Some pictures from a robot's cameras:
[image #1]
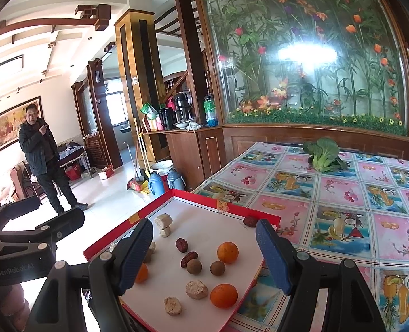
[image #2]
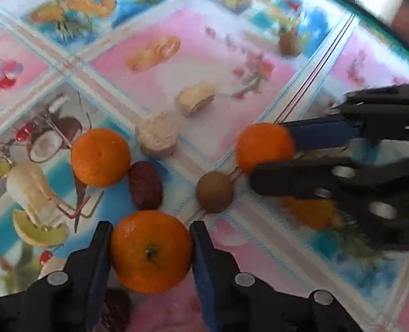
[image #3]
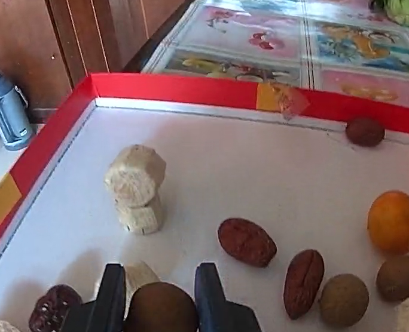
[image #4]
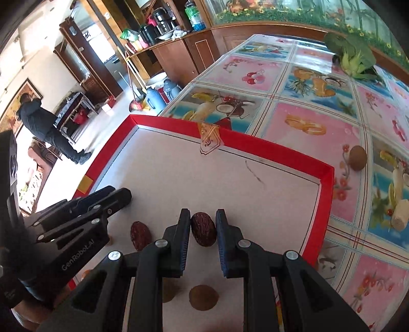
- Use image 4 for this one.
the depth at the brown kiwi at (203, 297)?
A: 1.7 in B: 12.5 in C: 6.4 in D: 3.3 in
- D
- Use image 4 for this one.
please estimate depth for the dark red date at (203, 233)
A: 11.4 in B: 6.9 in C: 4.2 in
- C
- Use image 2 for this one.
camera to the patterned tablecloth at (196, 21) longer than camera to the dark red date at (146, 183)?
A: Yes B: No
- A
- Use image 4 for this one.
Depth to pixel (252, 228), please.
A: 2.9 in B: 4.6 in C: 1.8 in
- B
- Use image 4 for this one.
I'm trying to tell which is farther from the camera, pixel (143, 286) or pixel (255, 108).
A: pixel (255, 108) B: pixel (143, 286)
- A
